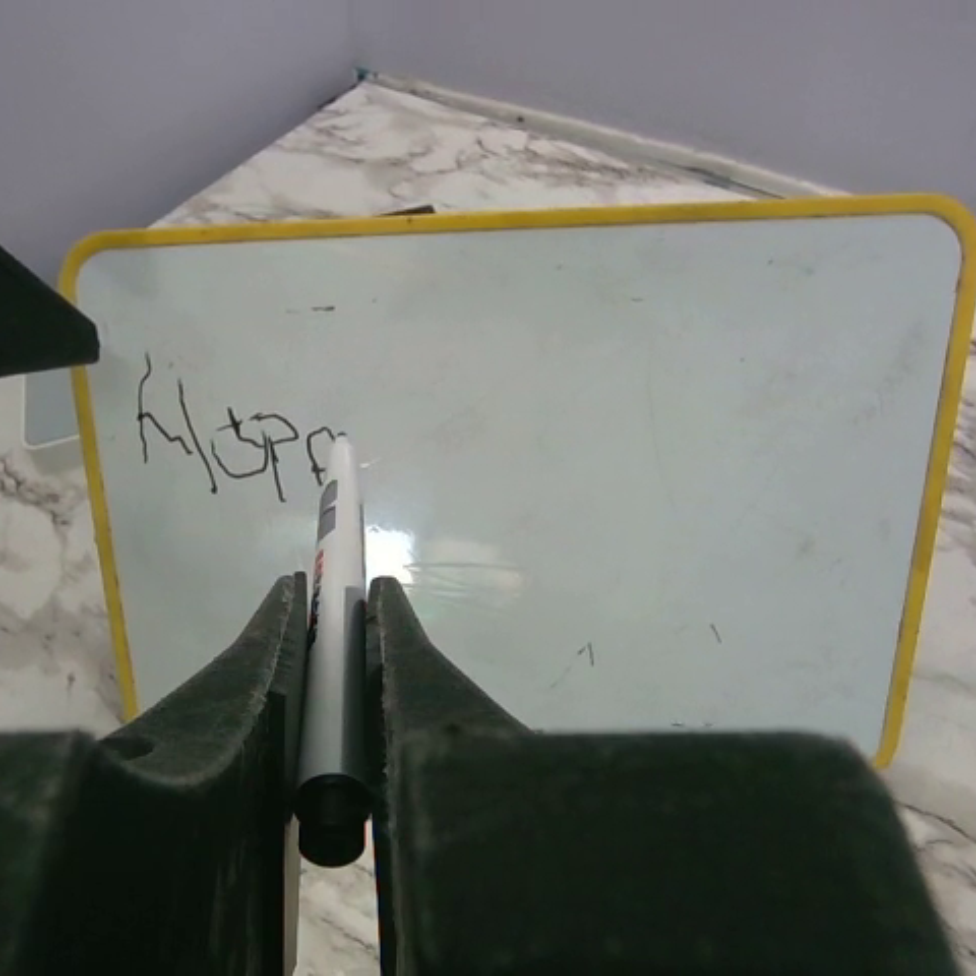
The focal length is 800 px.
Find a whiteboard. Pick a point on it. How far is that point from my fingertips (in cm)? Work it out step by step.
Where the fingertips would meet: pixel (347, 598), depth: about 14.9 cm
Whiteboard: pixel (649, 432), depth: about 26.8 cm
Ahead = object depth - fingertip depth = 26.8 - 14.9 = 11.9 cm
Right of the fingertips: about 9.7 cm
Down from the fingertips: about -4.0 cm
Straight-line distance = sqrt(ahead^2 + right^2 + down^2) = sqrt(11.9^2 + 9.7^2 + (-4.0)^2) = 15.9 cm
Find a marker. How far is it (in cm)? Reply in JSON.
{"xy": [334, 802], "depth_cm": 9.3}
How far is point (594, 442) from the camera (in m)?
0.27
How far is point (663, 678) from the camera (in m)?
0.29
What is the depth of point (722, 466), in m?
0.27
